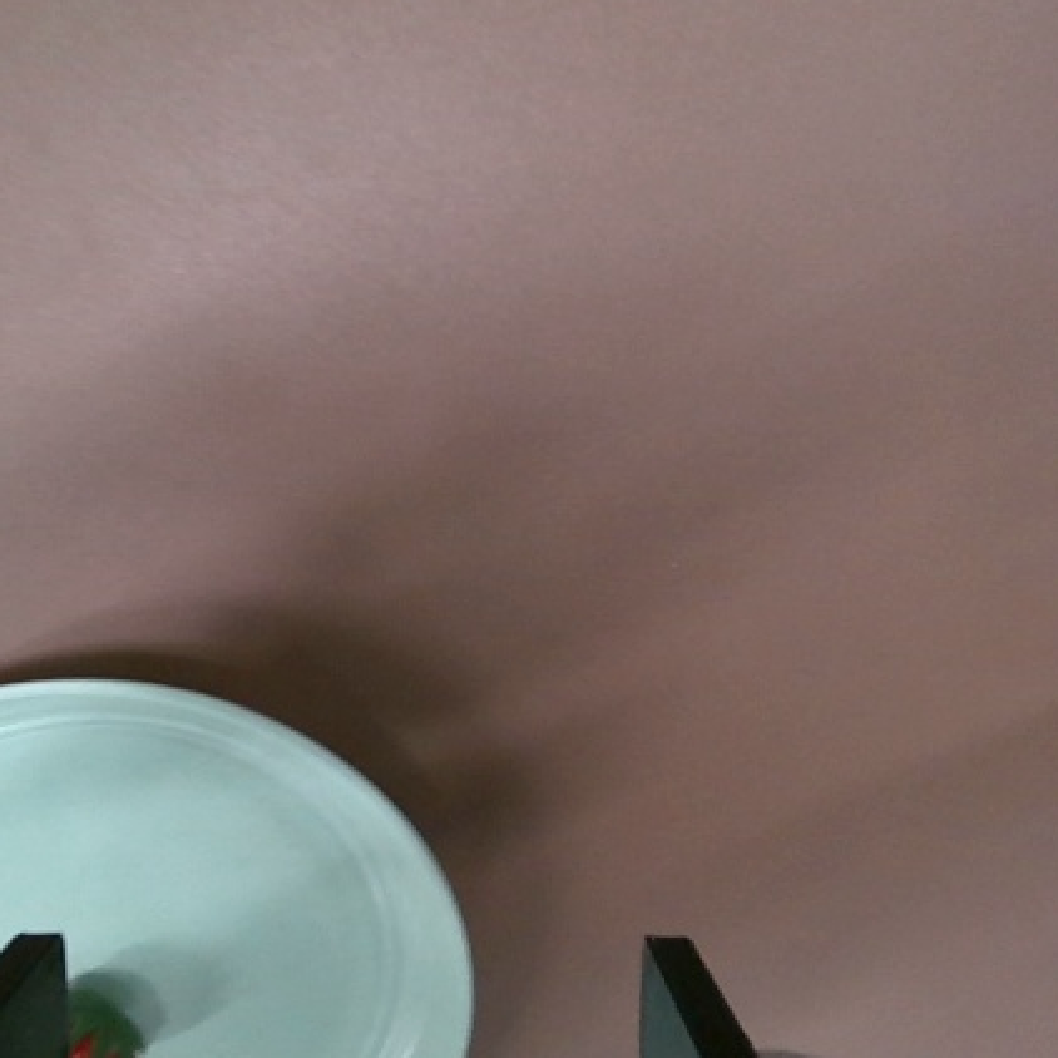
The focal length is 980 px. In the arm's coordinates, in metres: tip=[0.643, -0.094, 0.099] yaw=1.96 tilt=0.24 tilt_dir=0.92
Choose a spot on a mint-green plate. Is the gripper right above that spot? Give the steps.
Mint-green plate: pixel (234, 806)
Where the gripper would land: (331, 706)
Offset right in the image ≈ -0.028 m
Offset up in the image ≈ -0.023 m
Image right, in the arm's axes = (cos(yaw), sin(yaw)) = (cos(1.96), sin(1.96)) = (-0.379, 0.925)
Image up, in the arm's axes = (-sin(yaw), cos(yaw)) = (-0.925, -0.379)
Move = offset right × image right + offset up × image up = -0.028 × (-0.379, 0.925) + (-0.023) × (-0.925, -0.379) = (0.032, -0.017) m
New position = tip + move = (0.643, -0.094) + (0.032, -0.017) = (0.675, -0.111) m
Distance to move = √(0.032² + (-0.017)²) = 0.036 m
Lined up (within 0.02 m)? 0.036 ≥ 0.02, so no
